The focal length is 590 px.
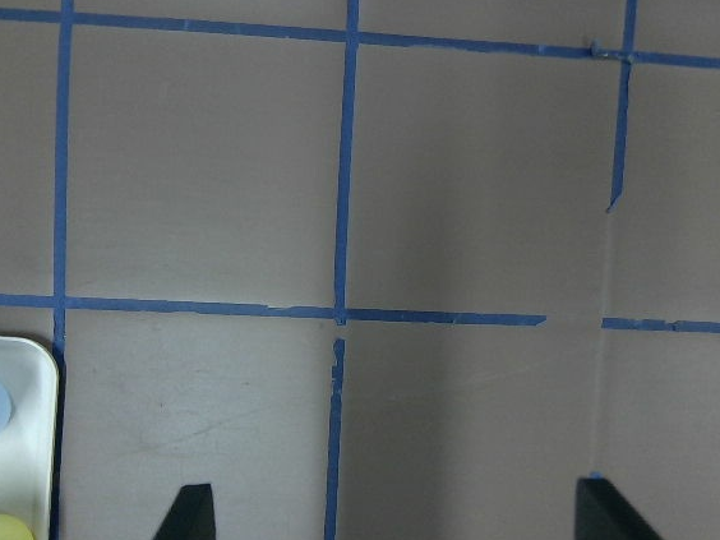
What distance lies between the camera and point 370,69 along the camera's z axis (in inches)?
20.39

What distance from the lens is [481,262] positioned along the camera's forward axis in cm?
53.1

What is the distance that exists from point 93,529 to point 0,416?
0.128 metres

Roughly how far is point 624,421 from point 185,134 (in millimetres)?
469

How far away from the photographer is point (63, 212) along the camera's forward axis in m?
0.499

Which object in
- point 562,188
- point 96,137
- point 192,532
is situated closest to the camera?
point 192,532

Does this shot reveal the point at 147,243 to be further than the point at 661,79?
No

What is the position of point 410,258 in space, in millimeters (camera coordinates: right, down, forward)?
(44, -10, 525)

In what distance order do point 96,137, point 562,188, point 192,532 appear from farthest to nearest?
point 562,188 → point 96,137 → point 192,532

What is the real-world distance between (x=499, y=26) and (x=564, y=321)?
26.7cm

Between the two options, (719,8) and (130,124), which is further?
(719,8)

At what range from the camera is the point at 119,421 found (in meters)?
0.508

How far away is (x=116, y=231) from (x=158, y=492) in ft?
0.756

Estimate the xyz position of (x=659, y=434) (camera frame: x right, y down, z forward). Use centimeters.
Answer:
(27.6, 15.2, 54.9)

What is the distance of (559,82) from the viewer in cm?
53.2

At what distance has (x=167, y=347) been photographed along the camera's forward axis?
0.510 metres

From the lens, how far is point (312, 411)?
0.522 metres

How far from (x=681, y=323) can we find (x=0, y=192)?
2.004 feet

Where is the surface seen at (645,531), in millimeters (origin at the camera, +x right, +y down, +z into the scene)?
(57, 53, 119)

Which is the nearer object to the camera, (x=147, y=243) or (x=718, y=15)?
(x=147, y=243)

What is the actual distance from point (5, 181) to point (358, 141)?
0.301 meters

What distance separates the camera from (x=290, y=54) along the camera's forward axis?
512 millimetres

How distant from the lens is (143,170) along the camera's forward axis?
50.4cm
